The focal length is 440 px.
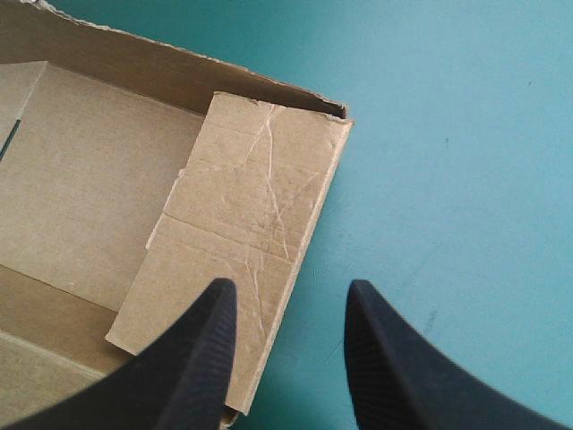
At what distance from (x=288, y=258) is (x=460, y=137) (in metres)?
0.222

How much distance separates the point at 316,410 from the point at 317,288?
0.299 ft

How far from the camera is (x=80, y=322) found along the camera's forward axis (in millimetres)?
308

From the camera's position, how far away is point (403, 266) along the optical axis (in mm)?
363

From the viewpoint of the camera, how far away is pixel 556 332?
34.9 cm

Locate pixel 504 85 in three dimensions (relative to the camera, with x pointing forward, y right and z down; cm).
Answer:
(40.1, 19.7, -9.8)

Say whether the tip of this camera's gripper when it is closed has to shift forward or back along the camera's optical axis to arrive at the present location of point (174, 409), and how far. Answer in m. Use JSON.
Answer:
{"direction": "back", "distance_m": 0.058}

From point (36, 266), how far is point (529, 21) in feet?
1.596

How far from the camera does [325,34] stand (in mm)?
419

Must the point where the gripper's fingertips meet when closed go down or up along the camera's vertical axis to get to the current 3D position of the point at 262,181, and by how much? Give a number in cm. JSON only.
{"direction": "up", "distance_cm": 4.0}

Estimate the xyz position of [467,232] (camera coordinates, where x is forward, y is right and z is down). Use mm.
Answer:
(368, 151, 32)

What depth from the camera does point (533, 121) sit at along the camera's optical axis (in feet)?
1.285

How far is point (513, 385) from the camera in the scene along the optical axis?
340 millimetres

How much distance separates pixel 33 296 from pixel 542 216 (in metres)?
0.402

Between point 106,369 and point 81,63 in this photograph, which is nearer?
point 106,369

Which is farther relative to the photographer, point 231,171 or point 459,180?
point 459,180

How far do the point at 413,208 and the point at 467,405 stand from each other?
31.9cm

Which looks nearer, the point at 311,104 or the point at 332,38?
the point at 311,104

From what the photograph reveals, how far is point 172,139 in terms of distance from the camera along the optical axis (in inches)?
15.08

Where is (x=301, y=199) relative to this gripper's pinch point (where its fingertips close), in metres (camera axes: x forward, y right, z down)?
(0.136, 0.008, -0.029)

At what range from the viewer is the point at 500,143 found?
38.7 cm

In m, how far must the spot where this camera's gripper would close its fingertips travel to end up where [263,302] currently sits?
0.130

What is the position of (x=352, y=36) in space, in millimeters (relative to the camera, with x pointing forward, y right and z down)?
(418, 63, -149)

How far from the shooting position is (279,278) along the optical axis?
0.250m

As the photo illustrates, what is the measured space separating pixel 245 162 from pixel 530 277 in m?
0.252
